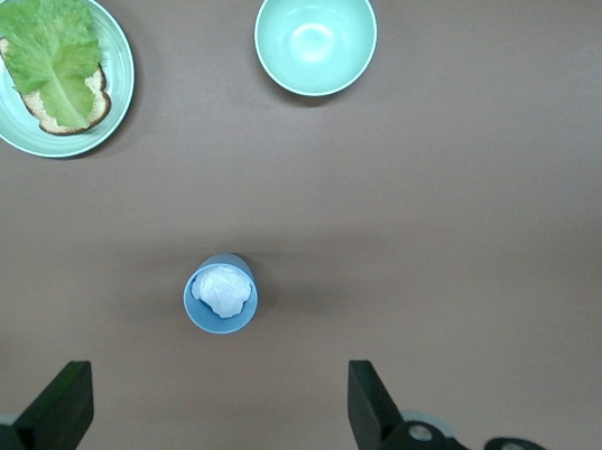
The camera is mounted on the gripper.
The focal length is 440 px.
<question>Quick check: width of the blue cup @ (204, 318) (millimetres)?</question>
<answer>It measures about 86 millimetres.</answer>
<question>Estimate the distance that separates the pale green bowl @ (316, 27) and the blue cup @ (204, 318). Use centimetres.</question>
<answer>36.6 centimetres or so.</answer>
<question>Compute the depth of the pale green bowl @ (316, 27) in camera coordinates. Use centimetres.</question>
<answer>The camera is 51.7 centimetres from the pale green bowl @ (316, 27).</answer>
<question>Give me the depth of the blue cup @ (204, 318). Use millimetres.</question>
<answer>Approximately 493 millimetres.</answer>
